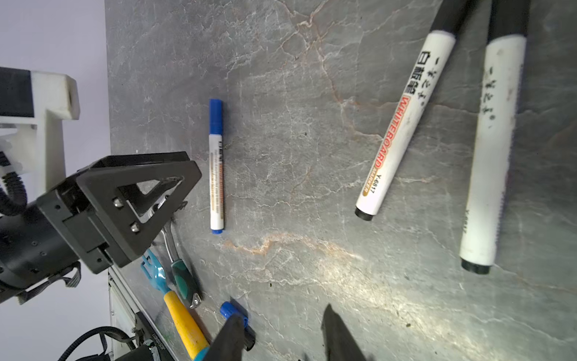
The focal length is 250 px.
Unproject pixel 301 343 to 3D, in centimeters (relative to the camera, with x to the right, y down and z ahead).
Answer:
(1.1, 13.7, 22.0)

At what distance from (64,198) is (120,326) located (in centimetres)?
61.2

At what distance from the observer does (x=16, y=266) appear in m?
0.180

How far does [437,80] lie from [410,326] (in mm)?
139

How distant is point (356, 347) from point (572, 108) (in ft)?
0.426

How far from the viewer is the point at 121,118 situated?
1.579 feet

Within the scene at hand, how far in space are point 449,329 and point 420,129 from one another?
110mm

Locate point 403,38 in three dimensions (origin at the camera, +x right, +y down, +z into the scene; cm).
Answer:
(6.7, -7.8, 14.9)

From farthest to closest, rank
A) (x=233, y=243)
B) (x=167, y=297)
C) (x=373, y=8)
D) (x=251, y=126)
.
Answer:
(x=167, y=297) > (x=233, y=243) > (x=251, y=126) > (x=373, y=8)

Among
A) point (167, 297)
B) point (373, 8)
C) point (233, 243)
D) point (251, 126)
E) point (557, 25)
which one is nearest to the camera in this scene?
point (557, 25)

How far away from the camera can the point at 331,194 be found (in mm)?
187

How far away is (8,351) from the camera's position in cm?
52.6

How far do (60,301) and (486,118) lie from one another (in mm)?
850

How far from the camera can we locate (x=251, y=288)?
0.850 ft

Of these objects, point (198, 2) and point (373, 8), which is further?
point (198, 2)

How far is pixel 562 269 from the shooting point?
113 mm

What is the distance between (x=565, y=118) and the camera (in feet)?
0.358

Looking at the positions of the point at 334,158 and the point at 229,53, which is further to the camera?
the point at 229,53

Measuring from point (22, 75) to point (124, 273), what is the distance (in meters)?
0.517

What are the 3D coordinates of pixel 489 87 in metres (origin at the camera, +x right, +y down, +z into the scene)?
(0.092, -0.040, 0.116)

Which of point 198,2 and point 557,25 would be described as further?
point 198,2

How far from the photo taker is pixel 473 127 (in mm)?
130

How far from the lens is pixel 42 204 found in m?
0.164
